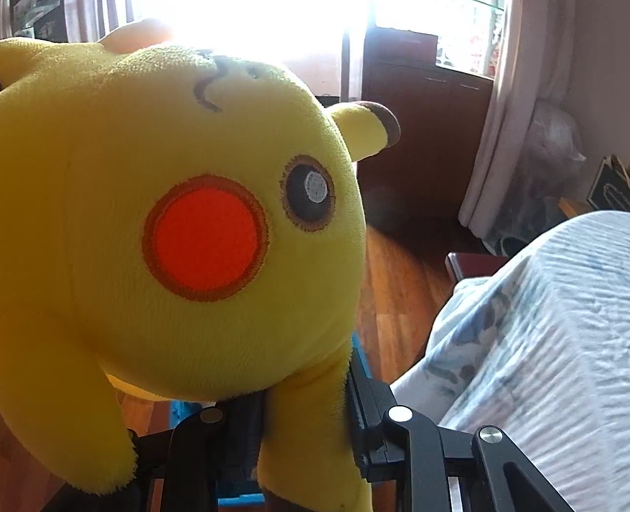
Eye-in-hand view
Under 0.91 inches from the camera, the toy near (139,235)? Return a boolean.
false
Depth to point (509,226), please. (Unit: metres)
1.288 metres
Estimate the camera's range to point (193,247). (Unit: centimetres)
6.3 centimetres
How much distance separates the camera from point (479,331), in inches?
10.8 inches
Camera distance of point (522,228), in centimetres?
120.7 centimetres
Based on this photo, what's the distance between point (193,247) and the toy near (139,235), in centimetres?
1.3 centimetres
